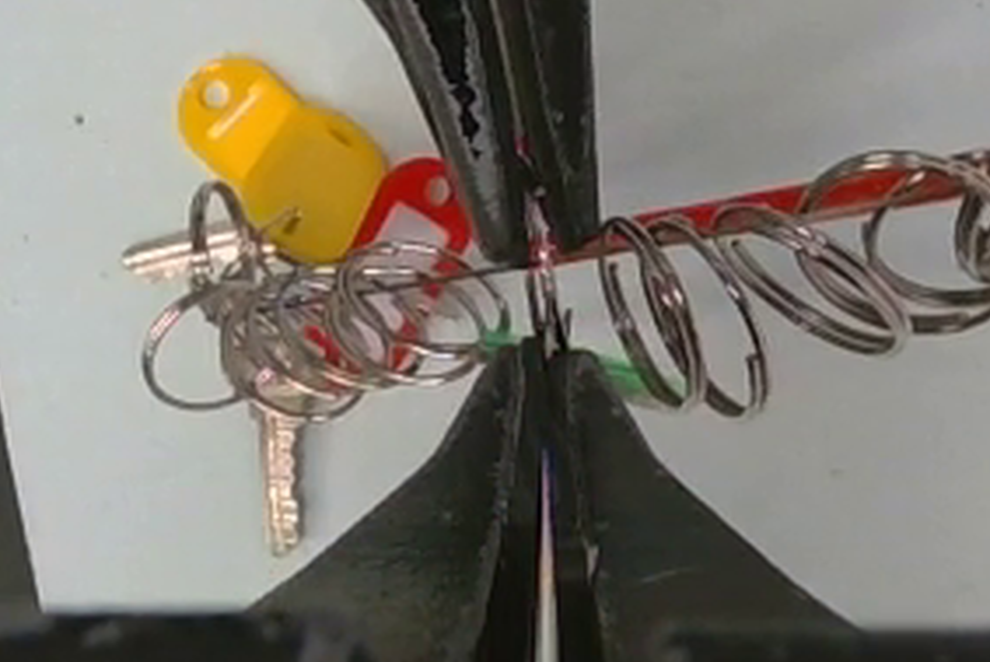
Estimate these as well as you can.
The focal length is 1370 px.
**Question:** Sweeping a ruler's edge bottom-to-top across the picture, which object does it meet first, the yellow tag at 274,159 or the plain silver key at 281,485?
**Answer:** the plain silver key

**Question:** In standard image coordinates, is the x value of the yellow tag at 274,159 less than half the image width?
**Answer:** yes

